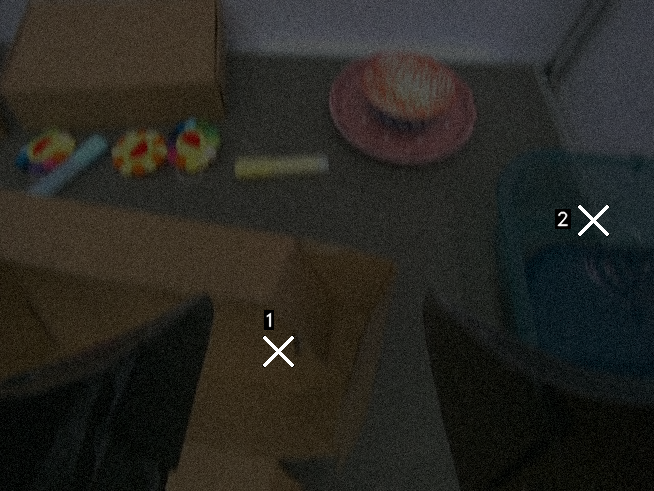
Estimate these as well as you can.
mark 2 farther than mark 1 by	15.8 cm
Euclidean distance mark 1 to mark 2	43.2 cm
